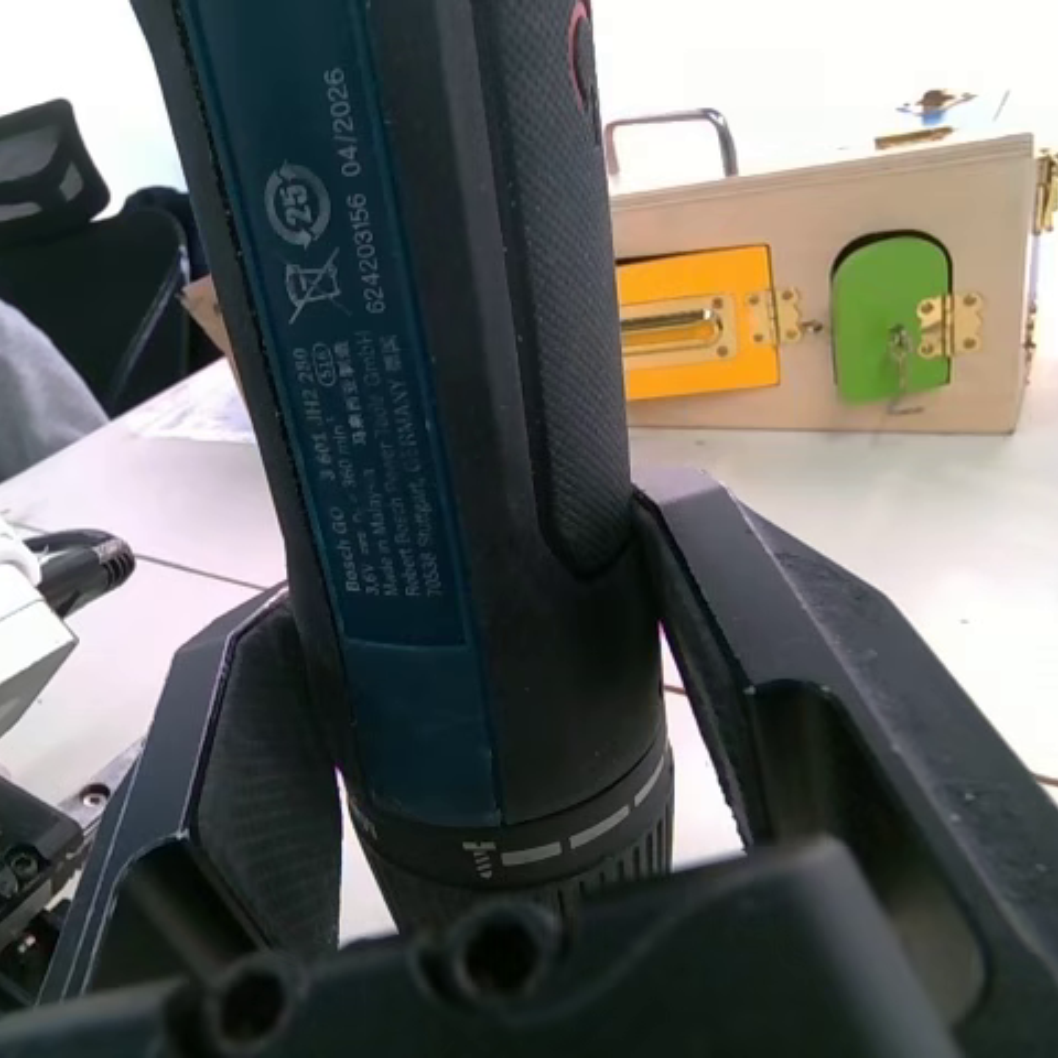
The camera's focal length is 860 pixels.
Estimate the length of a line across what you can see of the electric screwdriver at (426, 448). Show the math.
True size ≈ 3.1 cm
Edge pixels: (264, 466), (623, 427)
Apparent size = √((623 − 264)² + (466 − 427)²) = 361 px
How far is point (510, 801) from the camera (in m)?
0.08
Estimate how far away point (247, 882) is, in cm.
6.5
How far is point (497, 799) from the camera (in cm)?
7.9
